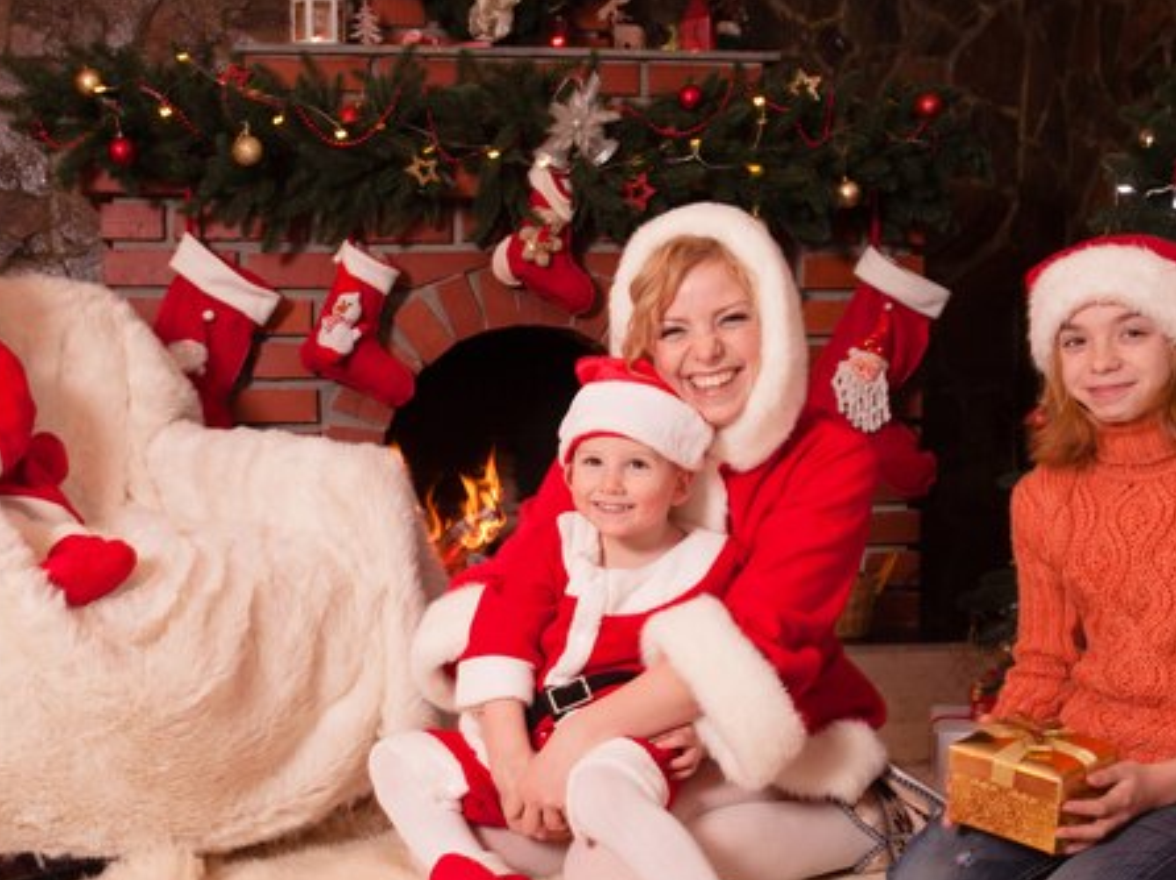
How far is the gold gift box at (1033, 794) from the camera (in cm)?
170.6
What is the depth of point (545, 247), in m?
3.098
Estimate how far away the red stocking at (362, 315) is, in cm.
305.9
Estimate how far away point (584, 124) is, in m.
3.029
